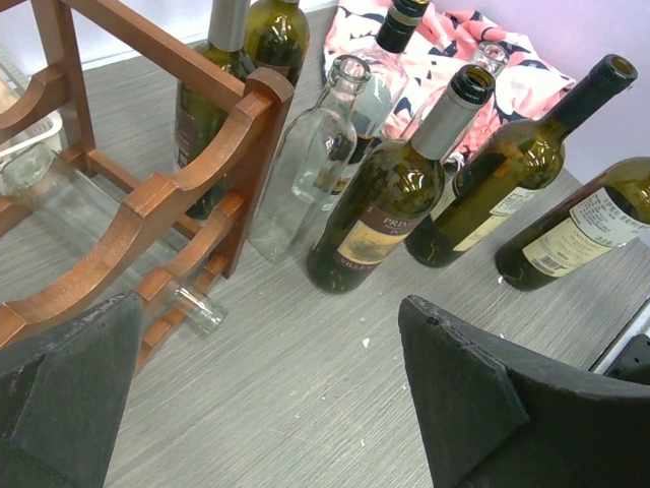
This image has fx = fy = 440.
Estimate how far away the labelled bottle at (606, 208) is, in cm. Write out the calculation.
Actual size: about 7.3 cm
Opposite edges: (591, 181), (626, 242)
Apparent size = sqrt((626 - 591)^2 + (242 - 181)^2) = 70 px
Depth = focal length * actual size / apparent size = 440 * 7.3 / 70 = 45.9 cm
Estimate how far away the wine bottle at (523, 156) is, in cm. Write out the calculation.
Actual size: about 28.7 cm
Opposite edges: (419, 261), (622, 58)
Apparent size = sqrt((622 - 419)^2 + (261 - 58)^2) = 287 px
Depth = focal length * actual size / apparent size = 440 * 28.7 / 287 = 44.0 cm
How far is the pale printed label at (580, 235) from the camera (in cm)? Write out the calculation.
Actual size: about 11.7 cm
Opposite edges: (532, 264), (622, 210)
Apparent size = sqrt((622 - 532)^2 + (264 - 210)^2) = 105 px
Depth = focal length * actual size / apparent size = 440 * 11.7 / 105 = 49.0 cm
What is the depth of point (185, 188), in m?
0.242
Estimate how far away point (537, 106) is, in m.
0.606
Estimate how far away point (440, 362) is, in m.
0.109
